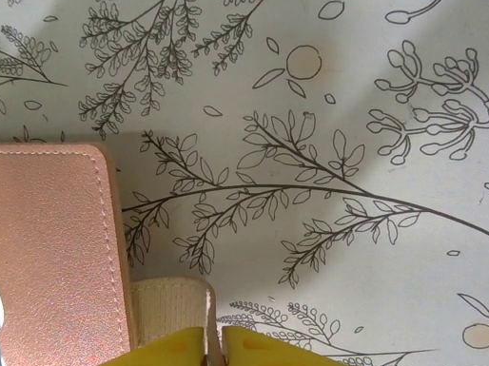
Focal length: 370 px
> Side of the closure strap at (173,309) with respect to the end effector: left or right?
Left.
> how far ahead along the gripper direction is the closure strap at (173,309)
27 mm.
